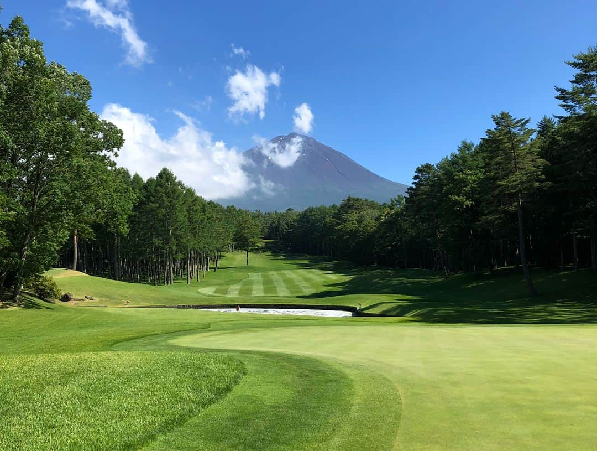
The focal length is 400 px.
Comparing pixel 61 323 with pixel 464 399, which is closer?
pixel 464 399

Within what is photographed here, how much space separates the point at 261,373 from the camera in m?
8.84

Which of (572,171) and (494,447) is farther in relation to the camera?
(572,171)

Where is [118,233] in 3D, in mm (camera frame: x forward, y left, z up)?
(57500, 26136, -1121)

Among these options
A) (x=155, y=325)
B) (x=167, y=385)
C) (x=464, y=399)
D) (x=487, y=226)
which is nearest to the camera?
(x=464, y=399)

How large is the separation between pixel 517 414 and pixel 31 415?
24.7 ft

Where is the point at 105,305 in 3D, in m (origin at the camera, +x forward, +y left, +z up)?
(39.25, 19.04, -7.92)

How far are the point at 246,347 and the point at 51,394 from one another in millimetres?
6502

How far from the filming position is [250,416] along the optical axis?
621cm

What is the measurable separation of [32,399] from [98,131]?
28468mm

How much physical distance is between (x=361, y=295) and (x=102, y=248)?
5571cm

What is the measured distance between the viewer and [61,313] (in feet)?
89.0

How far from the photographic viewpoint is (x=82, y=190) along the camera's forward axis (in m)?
27.3

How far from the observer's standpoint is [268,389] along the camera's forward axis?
7.62 m

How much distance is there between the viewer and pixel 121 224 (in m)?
35.6

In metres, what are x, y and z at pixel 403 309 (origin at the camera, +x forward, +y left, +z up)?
(33.72, -8.94, -7.09)

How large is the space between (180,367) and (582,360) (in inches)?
355

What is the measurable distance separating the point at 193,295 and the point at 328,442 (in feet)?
156

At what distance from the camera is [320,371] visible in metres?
8.84

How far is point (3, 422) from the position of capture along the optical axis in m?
6.20

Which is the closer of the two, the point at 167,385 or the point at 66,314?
the point at 167,385

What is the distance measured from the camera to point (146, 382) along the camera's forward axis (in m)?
8.13

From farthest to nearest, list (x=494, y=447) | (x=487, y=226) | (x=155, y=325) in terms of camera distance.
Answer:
(x=487, y=226), (x=155, y=325), (x=494, y=447)
